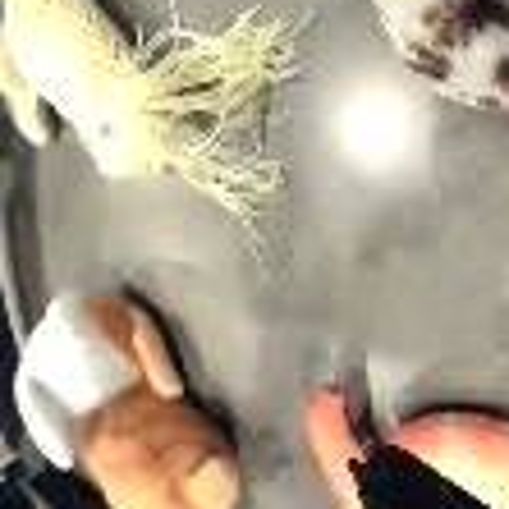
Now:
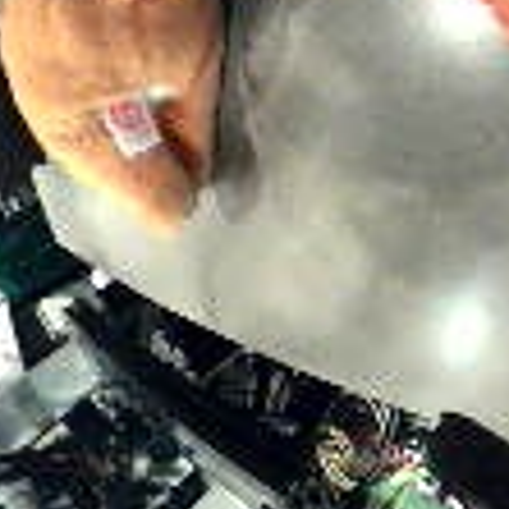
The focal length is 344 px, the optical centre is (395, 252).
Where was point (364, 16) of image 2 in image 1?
[321, 484]
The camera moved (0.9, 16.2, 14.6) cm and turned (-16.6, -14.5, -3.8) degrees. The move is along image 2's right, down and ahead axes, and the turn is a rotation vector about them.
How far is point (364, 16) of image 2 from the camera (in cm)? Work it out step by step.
Match in image 1: (321, 484)
Lens distortion: too large to triangulate
Depth ≈ 9.6 cm
